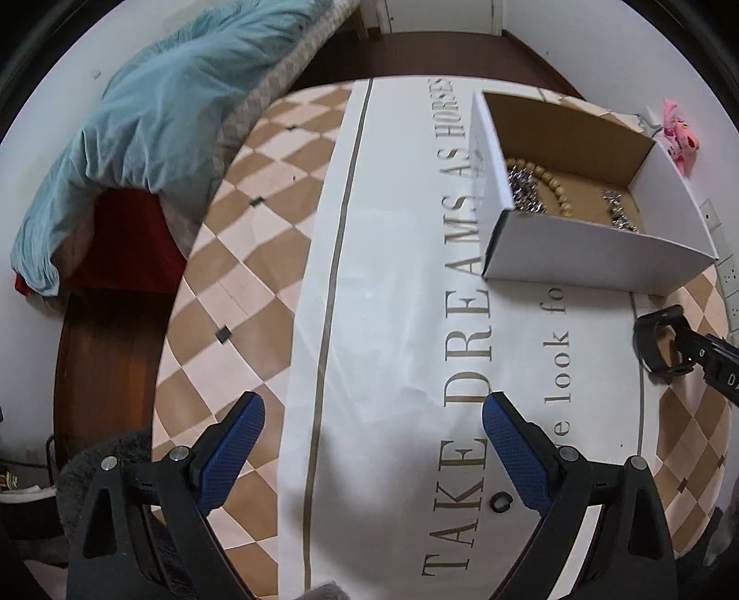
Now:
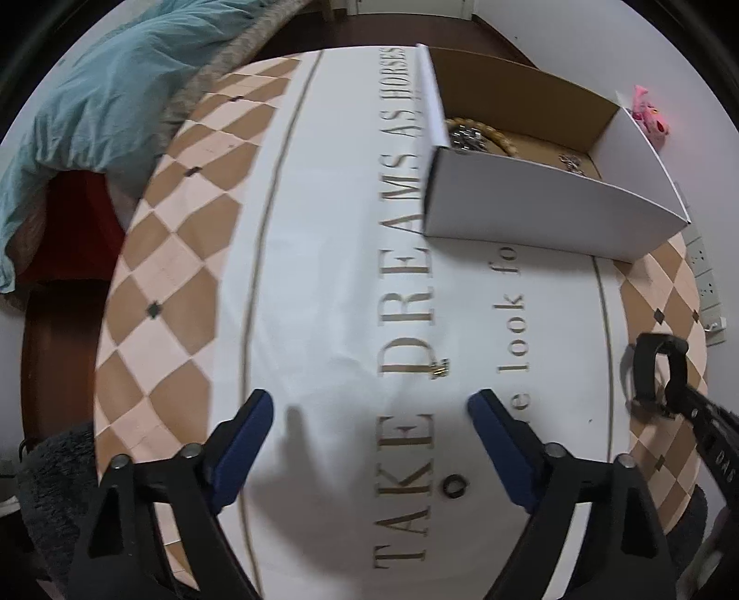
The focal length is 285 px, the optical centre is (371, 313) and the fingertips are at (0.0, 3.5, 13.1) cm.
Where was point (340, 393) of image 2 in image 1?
[408, 419]
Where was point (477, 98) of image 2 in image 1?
[528, 140]
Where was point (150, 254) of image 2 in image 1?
[217, 279]
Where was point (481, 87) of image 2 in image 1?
[531, 129]
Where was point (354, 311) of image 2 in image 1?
[422, 347]
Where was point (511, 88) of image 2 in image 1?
[558, 130]
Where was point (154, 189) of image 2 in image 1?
[215, 215]
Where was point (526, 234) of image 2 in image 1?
[574, 277]
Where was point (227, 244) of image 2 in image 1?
[300, 278]
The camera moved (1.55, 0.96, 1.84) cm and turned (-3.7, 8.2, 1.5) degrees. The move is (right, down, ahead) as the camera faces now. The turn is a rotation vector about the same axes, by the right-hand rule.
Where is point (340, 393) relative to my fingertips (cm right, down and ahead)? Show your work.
In image 1: (408, 419)
Lens distortion: too large to triangulate
Depth by eye ~ 13.7 cm
Right of the camera ~ -1.6 cm
Down from the camera ~ 4.0 cm
From the fingertips = (right, down, depth) - fingertips = (-1.6, 4.0, 13.7) - (0.0, 3.5, 13.1) = (-1.6, 0.5, 0.6) cm
Would the fingertips close on that exact spot? maybe
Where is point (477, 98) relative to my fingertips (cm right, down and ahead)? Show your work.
In image 1: (528, 140)
Lens distortion: too large to triangulate
Depth by eye ~ 15.6 cm
Right of the camera ~ 8.0 cm
Down from the camera ~ -16.2 cm
From the fingertips = (right, down, depth) - fingertips = (8.0, -16.2, 15.6) - (0.0, 3.5, 13.1) = (8.0, -19.7, 2.5) cm
Would the fingertips close on that exact spot? no
